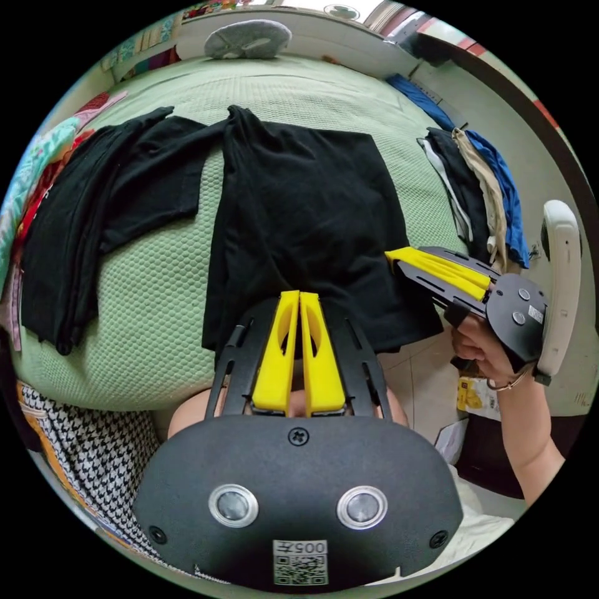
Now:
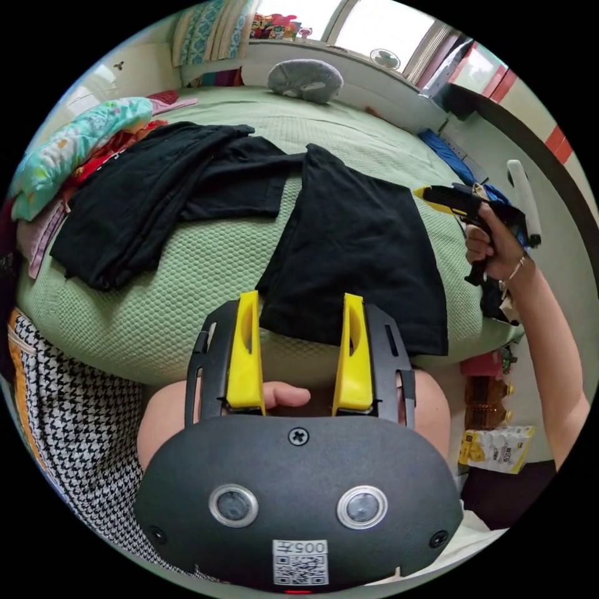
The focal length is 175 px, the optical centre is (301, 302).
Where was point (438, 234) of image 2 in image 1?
[413, 189]
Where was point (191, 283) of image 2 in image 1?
[128, 322]
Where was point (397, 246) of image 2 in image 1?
[356, 216]
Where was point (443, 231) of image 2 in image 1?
[419, 185]
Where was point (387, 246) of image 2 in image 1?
[343, 218]
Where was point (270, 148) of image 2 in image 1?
[187, 125]
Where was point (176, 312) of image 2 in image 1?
[127, 354]
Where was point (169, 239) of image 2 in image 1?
[99, 278]
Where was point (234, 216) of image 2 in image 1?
[150, 229]
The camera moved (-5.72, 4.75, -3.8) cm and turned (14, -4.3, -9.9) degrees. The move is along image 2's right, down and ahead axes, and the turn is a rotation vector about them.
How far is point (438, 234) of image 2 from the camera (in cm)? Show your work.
Same point in image 1: (413, 189)
Lens distortion: too large to triangulate
Depth by eye ≈ 32.1 cm
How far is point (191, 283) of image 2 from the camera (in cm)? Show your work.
Same point in image 1: (128, 322)
Lens distortion: too large to triangulate
Depth by eye ≈ 18.5 cm
